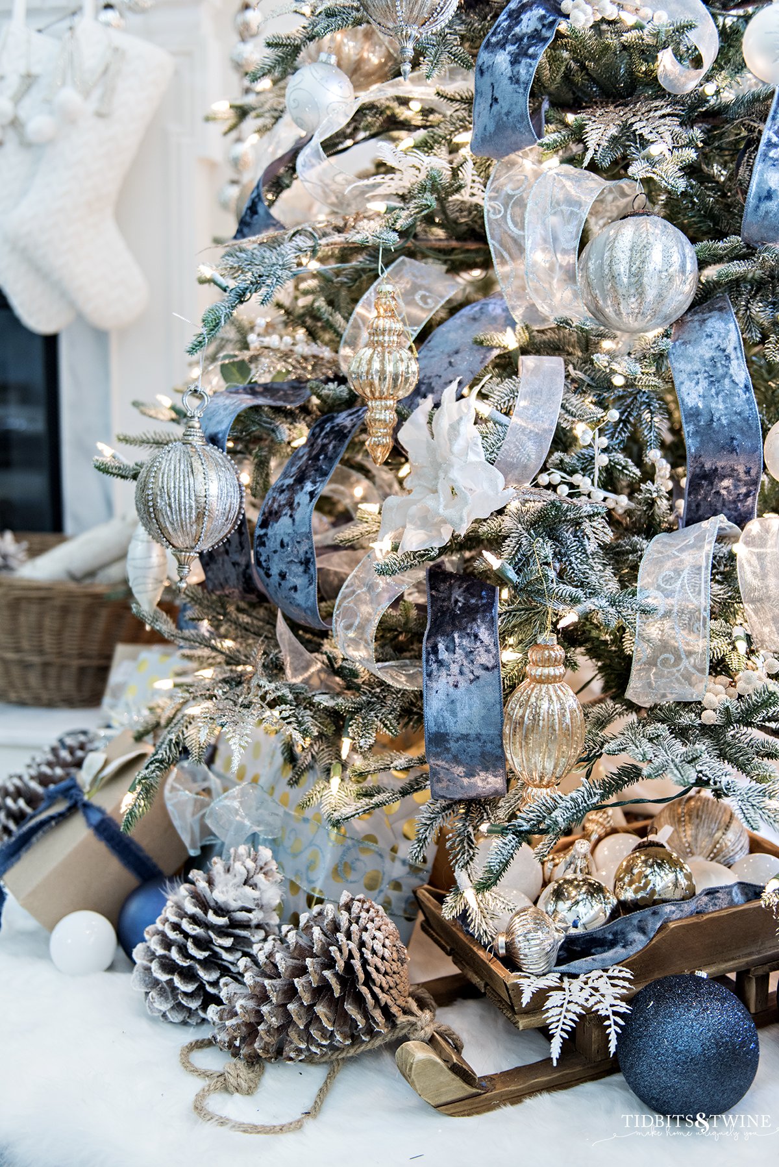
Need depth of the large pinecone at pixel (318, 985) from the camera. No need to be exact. 109 cm
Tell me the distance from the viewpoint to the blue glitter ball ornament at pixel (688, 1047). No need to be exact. 101 cm
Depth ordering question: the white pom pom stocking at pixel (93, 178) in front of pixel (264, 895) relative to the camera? No
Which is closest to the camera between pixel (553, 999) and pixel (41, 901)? Pixel (553, 999)
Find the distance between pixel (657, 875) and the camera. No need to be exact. 111 cm
